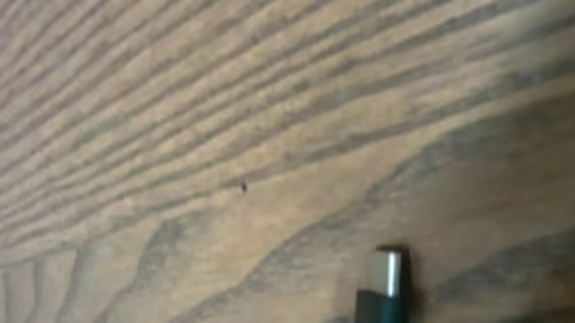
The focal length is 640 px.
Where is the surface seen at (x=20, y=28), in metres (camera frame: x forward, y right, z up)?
(0.172, -0.066, 0.033)

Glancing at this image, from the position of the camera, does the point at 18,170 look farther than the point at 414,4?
Yes

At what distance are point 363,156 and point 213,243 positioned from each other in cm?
5.0

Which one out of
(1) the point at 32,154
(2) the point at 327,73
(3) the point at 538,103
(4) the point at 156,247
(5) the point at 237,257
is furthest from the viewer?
(1) the point at 32,154

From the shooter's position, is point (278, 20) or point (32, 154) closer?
point (278, 20)

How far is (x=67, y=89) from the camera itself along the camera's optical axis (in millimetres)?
165

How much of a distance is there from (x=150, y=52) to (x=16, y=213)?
0.100m

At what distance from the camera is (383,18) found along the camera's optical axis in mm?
95

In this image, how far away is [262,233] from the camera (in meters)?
0.129

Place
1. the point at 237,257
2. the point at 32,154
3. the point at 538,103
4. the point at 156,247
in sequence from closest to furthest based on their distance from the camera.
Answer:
the point at 538,103, the point at 237,257, the point at 156,247, the point at 32,154

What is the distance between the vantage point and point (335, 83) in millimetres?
105

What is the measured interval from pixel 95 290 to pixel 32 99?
2.18 inches

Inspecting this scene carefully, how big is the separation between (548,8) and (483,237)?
0.112 ft

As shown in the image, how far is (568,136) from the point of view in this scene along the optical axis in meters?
0.079

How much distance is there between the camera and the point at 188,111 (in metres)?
0.134

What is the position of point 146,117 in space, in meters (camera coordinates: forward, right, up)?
(0.145, -0.030, 0.009)

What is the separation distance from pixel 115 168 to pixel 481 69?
10.2cm

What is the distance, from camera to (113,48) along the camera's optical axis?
0.146m

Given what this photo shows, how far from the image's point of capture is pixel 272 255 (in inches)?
5.05

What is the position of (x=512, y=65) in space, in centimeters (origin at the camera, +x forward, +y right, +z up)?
(8.2, 3.0, 1.3)

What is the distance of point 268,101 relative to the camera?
116 mm

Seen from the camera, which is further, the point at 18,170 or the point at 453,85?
the point at 18,170

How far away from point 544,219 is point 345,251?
0.039 m
